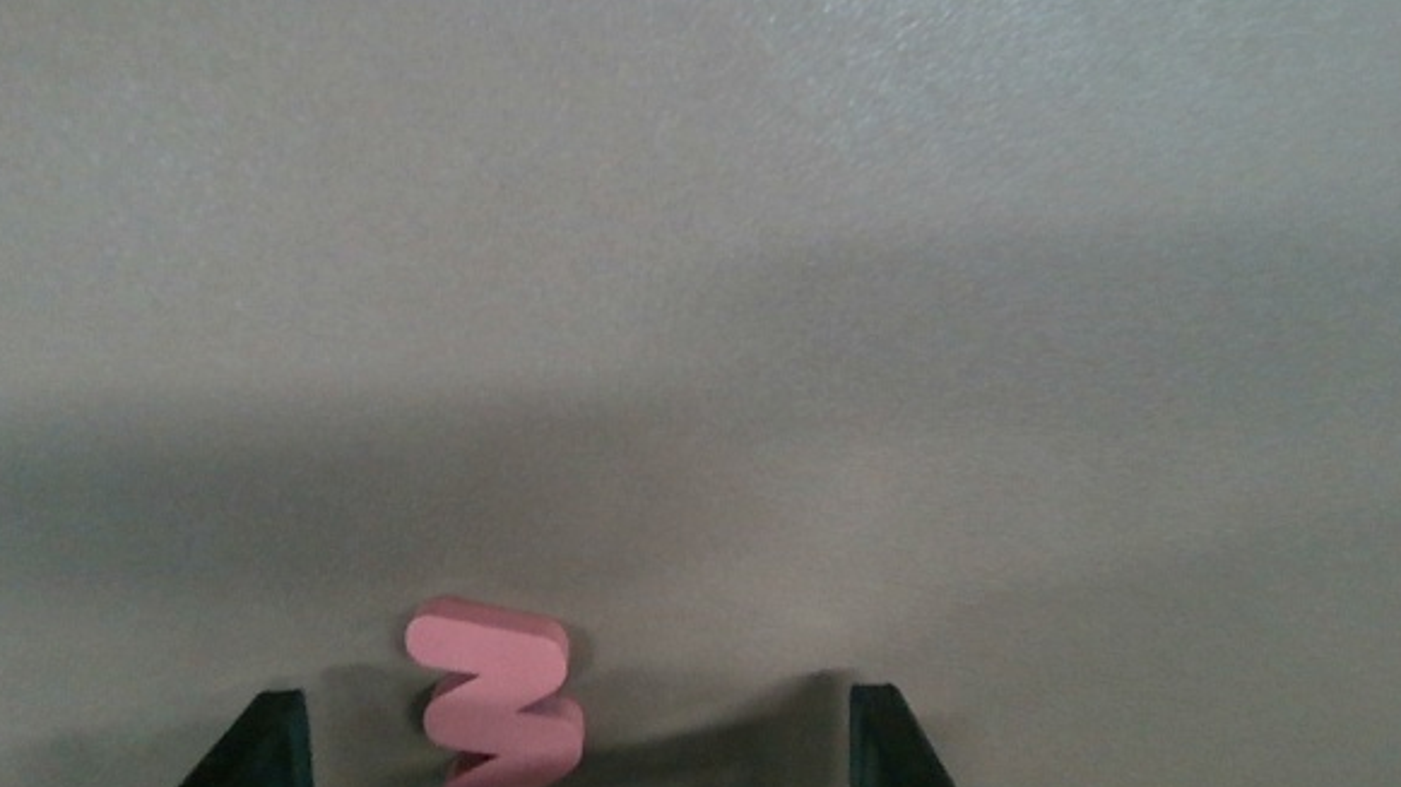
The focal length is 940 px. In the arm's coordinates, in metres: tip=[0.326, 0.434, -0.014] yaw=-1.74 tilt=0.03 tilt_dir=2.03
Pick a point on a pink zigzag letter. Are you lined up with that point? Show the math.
Pink zigzag letter: pixel (494, 706)
Spot straight below the gripper: (582, 701)
Gap right in the picture ≈ -0.013 m
Gap up in the picture ≈ 0.008 m
Picture right, in the arm's axes = (cos(yaw), sin(yaw)) = (cos(-1.74), sin(-1.74)) = (-0.168, -0.986)
Picture up, in the arm's axes = (-sin(yaw), cos(yaw)) = (0.986, -0.168)
Move = gap right * picture right + gap up * picture up = -0.013 * (-0.168, -0.986) + 0.008 * (0.986, -0.168) = (0.010, 0.011) m
New position = tip + move = (0.326, 0.434) + (0.010, 0.011) = (0.336, 0.445) m
Distance to move = sqrt(0.010^2 + 0.011^2) = 0.015 m
Lined up (within 0.02 m)? 0.015 < 0.02, so yes
